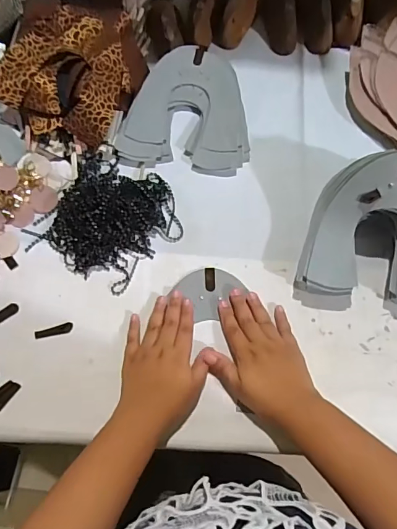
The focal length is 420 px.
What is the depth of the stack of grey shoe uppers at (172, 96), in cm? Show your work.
Endpoints: (114, 144), (249, 144)
Actual size ~ 18.9 cm
Size in the image = 249 - 114 = 135 px
Distance from the camera = focal length * actual size / size in the image = 420 * 18.9 / 135 = 58.8 cm
